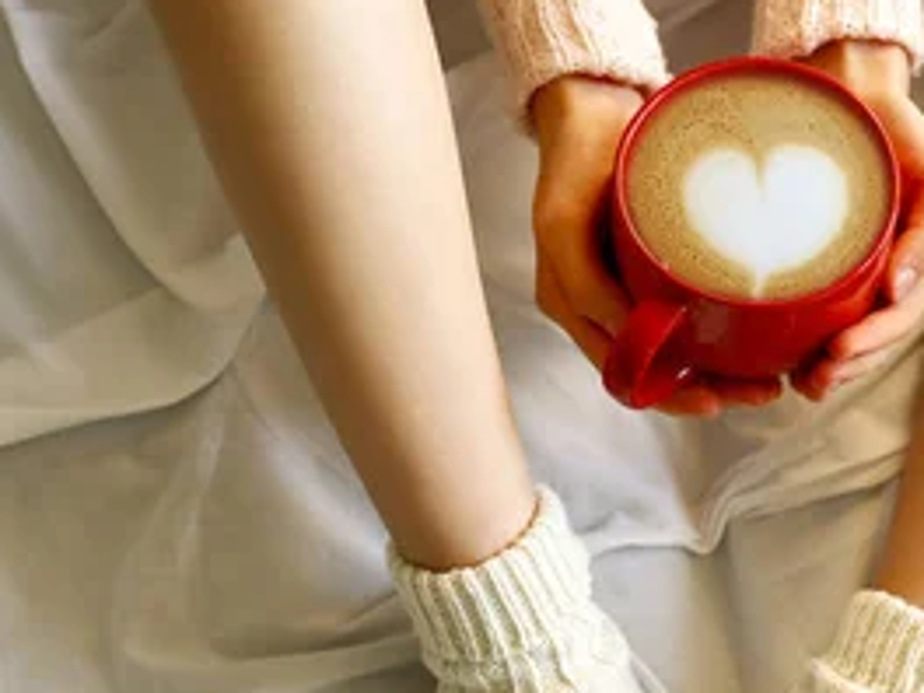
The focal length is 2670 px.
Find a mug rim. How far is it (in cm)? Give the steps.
Pixel: (789, 75)
Edges: (617, 148), (897, 208)
Size in the image = sqrt((897 - 617)^2 + (208 - 148)^2) = 286 px
Physical size ≈ 10.0 cm
Distance from the camera = focal length * physical size / size in the image = 2670 * 10.0 / 286 = 93.4 cm
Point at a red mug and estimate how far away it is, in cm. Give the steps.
Pixel: (715, 316)
Edges: (642, 407), (848, 92)
Size in the image = sqrt((848 - 642)^2 + (407 - 92)^2) = 376 px
Physical size ≈ 13.3 cm
Distance from the camera = focal length * physical size / size in the image = 2670 * 13.3 / 376 = 94.4 cm
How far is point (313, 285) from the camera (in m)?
0.983
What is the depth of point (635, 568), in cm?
112.5
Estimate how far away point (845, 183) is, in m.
0.933
